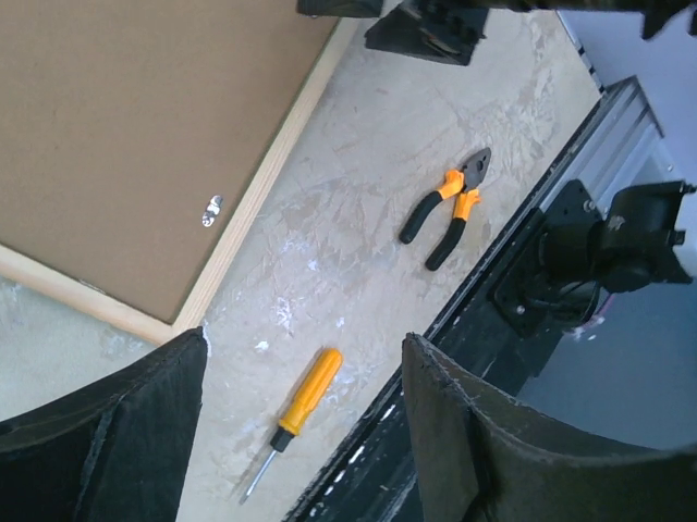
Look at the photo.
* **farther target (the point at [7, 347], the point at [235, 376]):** The point at [235, 376].
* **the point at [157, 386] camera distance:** 0.102 meters.
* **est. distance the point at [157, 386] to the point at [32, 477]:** 0.044 meters.
